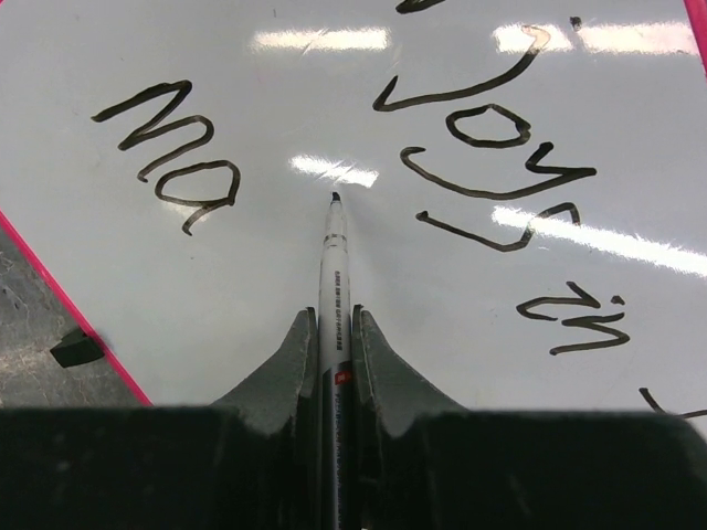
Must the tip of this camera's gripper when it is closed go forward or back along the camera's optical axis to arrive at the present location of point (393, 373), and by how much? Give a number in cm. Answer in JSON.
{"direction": "back", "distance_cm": 5.6}

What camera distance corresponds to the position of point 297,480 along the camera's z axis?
5.3 centimetres

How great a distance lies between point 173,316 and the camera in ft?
0.785

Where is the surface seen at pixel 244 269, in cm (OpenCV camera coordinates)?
(-5.0, 0.2, 22.0)

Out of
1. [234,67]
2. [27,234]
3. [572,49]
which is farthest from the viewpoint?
[27,234]

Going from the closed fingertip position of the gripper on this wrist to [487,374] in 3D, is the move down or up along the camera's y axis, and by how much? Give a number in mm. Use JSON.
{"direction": "down", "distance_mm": 33}

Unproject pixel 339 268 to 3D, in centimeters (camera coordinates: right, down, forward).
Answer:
(-0.5, 0.1, 15.6)

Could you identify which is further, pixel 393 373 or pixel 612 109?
pixel 612 109

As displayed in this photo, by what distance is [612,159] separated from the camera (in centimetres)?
17.2

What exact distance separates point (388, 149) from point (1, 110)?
175 mm

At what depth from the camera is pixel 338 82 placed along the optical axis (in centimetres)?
17.8

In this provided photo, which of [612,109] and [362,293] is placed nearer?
[612,109]

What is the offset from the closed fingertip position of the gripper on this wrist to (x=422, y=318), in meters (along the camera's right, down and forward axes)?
(0.035, 0.007, 0.063)

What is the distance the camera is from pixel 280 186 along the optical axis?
0.656ft

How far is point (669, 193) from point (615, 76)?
0.154 feet

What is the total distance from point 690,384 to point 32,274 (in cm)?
33.1

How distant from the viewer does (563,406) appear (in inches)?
8.55

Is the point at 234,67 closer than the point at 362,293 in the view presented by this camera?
Yes

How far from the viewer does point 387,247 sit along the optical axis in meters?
0.202

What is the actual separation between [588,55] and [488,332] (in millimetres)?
113

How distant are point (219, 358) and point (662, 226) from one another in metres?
0.205

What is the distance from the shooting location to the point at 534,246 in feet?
0.624

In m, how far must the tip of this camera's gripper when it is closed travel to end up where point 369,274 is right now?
0.062

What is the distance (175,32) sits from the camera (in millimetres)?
182

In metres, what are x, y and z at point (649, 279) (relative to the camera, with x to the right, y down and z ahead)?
(0.115, 0.006, 0.187)

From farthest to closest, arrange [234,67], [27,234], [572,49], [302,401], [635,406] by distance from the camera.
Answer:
[27,234] > [635,406] > [234,67] > [572,49] > [302,401]

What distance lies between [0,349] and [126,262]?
10.2cm
